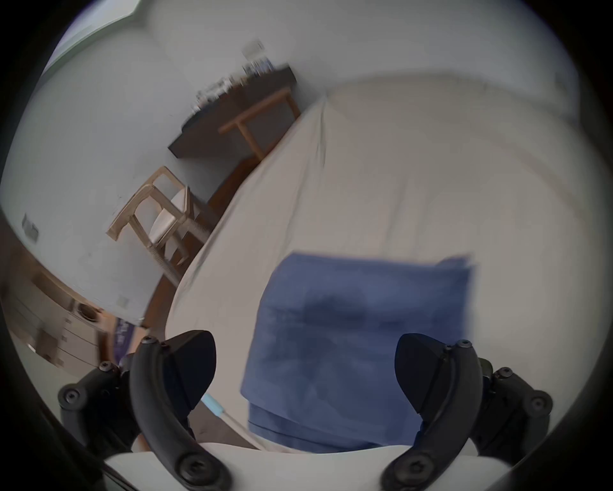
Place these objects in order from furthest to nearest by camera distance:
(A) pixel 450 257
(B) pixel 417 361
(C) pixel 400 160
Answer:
1. (C) pixel 400 160
2. (A) pixel 450 257
3. (B) pixel 417 361

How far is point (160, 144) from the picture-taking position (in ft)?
3.305

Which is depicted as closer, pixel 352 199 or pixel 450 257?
pixel 450 257

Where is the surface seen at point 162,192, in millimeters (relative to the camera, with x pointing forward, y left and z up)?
(1050, 1083, 407)

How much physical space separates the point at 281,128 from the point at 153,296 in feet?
5.250

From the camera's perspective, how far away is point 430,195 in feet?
0.766

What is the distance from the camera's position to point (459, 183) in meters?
0.222

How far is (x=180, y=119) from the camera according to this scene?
3.531 ft

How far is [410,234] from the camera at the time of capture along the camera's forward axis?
21.5 centimetres

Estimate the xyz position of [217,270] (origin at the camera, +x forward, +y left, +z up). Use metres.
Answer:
(0.308, 0.164, -0.045)

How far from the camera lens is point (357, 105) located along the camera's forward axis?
21.52 inches

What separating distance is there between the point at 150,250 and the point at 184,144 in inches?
33.21

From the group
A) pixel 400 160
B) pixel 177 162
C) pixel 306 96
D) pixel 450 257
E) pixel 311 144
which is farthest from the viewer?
pixel 177 162

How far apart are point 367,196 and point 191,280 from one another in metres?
0.368

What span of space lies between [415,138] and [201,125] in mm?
1134

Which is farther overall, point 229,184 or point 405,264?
point 229,184

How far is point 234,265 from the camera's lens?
0.978 feet

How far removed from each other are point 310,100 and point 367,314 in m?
1.430

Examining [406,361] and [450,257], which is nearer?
[406,361]

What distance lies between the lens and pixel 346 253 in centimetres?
23.7

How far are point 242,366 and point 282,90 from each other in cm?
128.7

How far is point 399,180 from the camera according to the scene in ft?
0.890

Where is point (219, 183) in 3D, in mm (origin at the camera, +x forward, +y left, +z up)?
(1553, 843, 609)
